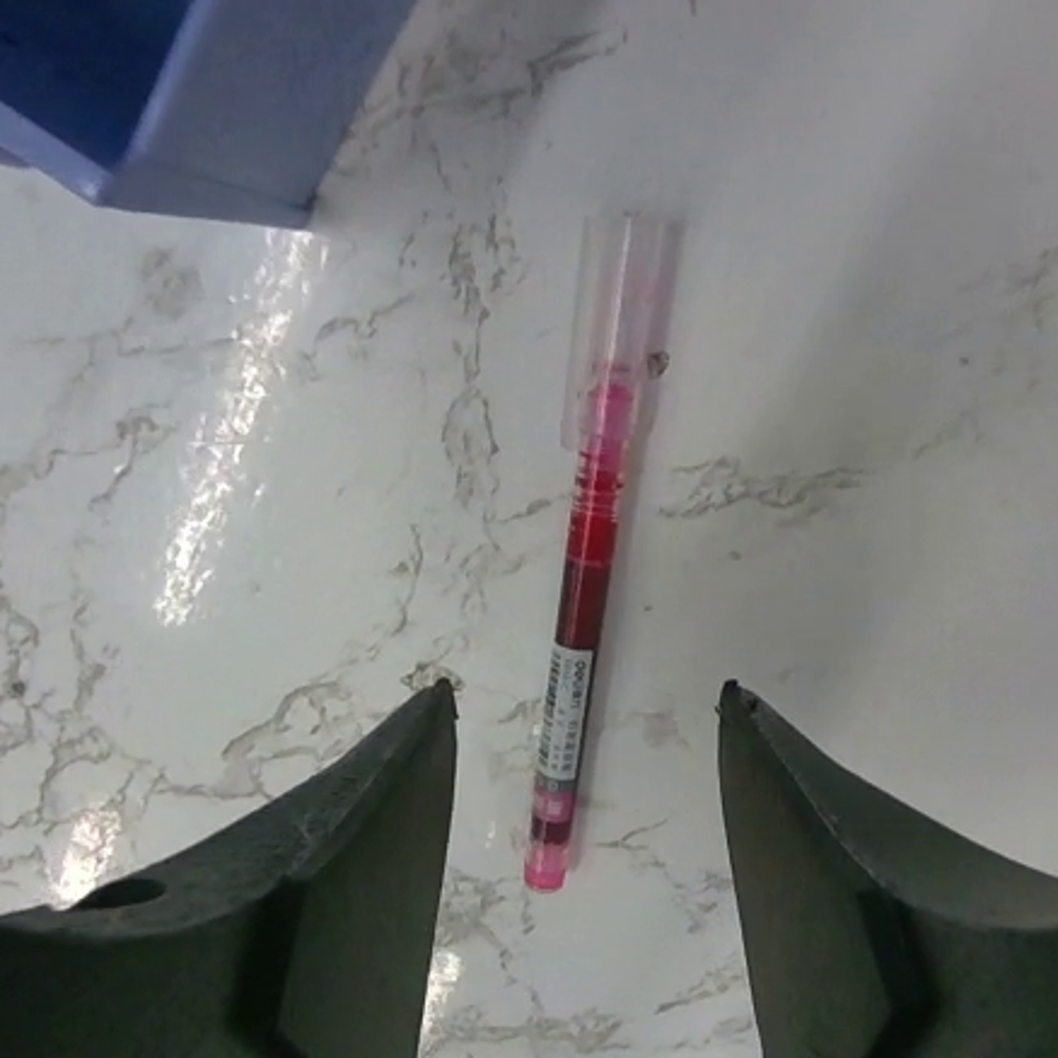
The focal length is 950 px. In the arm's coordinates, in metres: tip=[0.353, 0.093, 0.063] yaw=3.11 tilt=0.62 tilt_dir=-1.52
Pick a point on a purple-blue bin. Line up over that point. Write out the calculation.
Purple-blue bin: pixel (158, 107)
Going straight down, the gripper lands at: (598, 629)
Error right in the picture ≈ -0.048 m
Error up in the picture ≈ 0.084 m
Picture right, in the arm's axes = (cos(yaw), sin(yaw)) = (cos(3.11), sin(3.11)) = (-1.000, 0.032)
Picture up, in the arm's axes = (-sin(yaw), cos(yaw)) = (-0.032, -1.000)
Move = error right × picture right + error up × picture up = -0.048 × (-1.000, 0.032) + 0.084 × (-0.032, -1.000) = (0.045, -0.086) m
Target = tip + move = (0.353, 0.093) + (0.045, -0.086) = (0.398, 0.007) m
Distance to move = √(0.045² + (-0.086)²) = 0.097 m
Lined up before moving (within 0.02 m)? 0.097 ≥ 0.02, so no
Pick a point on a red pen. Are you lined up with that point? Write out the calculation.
Red pen: pixel (626, 247)
Going straight down, the gripper lands at: (598, 629)
Error right in the picture ≈ 0.005 m
Error up in the picture ≈ 0.074 m
Picture right, in the arm's axes = (cos(yaw), sin(yaw)) = (cos(3.11), sin(3.11)) = (-1.000, 0.032)
Picture up, in the arm's axes = (-sin(yaw), cos(yaw)) = (-0.032, -1.000)
Move = error right × picture right + error up × picture up = 0.005 × (-1.000, 0.032) + 0.074 × (-0.032, -1.000) = (-0.007, -0.074) m
Target = tip + move = (0.353, 0.093) + (-0.007, -0.074) = (0.346, 0.019) m
Distance to move = √((-0.007)² + (-0.074)²) = 0.074 m
Lined up (within 0.02 m)? 0.074 ≥ 0.02, so no
